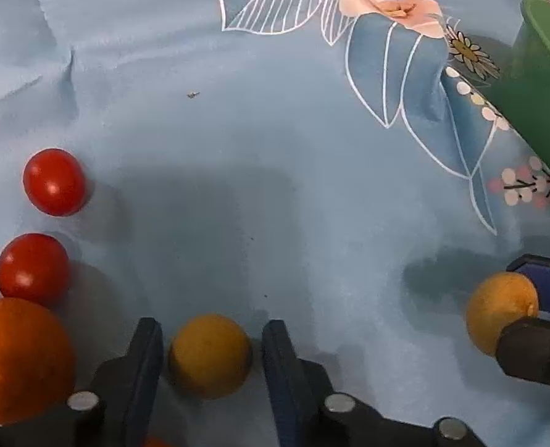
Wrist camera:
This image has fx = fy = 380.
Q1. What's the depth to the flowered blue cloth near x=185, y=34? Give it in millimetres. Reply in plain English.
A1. In camera coordinates, the flowered blue cloth near x=185, y=34 has a depth of 172 mm.

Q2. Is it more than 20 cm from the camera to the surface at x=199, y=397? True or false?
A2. false

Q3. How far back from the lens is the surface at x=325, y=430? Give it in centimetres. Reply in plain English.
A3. The range from the camera to the surface at x=325, y=430 is 7.3 cm.

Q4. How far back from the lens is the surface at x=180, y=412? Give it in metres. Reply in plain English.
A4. The estimated depth of the surface at x=180, y=412 from the camera is 0.112 m.

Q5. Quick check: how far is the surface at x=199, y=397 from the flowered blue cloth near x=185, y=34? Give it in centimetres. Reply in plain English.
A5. From the surface at x=199, y=397 to the flowered blue cloth near x=185, y=34 it is 16.6 cm.

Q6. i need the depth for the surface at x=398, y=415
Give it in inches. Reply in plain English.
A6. The surface at x=398, y=415 appears at a camera distance of 4.8 in.

